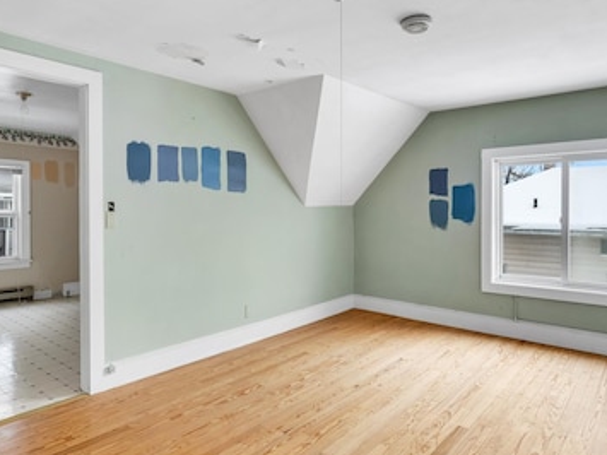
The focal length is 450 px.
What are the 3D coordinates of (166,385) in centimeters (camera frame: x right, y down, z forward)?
(-102, 117, 333)

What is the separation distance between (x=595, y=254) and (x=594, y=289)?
0.33 meters

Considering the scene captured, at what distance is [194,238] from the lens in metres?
3.87

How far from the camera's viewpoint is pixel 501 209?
187 inches

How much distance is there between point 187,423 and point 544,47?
3.36 meters

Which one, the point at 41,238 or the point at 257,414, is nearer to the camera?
the point at 257,414

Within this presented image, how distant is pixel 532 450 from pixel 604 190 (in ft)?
9.04

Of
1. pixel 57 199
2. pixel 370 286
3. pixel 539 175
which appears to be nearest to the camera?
pixel 539 175

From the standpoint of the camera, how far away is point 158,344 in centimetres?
359

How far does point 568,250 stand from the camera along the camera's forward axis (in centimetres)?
436

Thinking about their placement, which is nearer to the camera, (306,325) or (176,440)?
(176,440)

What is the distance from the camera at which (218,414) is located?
288cm

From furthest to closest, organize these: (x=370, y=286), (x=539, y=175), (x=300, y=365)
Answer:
(x=370, y=286) > (x=539, y=175) > (x=300, y=365)

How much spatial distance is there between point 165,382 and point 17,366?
1353mm

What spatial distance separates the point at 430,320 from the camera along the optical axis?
5142 mm

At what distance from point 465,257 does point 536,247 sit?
672 millimetres

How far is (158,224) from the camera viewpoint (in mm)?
3586

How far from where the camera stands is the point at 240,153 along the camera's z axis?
4247mm

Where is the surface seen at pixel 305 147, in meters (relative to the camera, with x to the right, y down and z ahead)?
(0.01, -0.76, 4.26)

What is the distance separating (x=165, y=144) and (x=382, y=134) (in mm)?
2326

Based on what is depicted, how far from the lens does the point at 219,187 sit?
407 centimetres

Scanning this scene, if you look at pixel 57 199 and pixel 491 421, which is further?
pixel 57 199

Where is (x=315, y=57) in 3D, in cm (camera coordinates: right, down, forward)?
(8, -123, 321)
